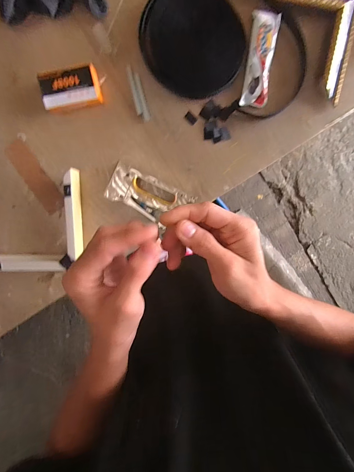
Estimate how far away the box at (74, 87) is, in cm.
47.5
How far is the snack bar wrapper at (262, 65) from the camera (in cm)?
46.8
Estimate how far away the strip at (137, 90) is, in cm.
48.6
